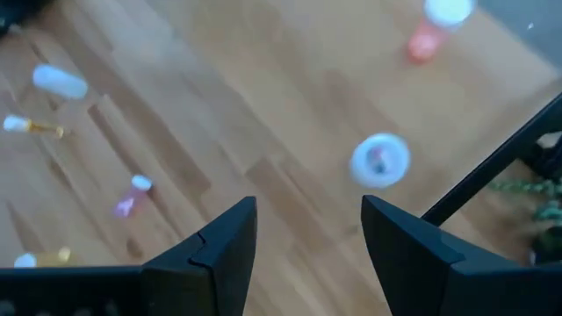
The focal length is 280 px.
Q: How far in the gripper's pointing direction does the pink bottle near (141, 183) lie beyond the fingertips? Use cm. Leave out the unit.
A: 26.9
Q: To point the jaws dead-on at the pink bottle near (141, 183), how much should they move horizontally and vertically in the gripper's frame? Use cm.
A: 21.8 left; 12.0 down
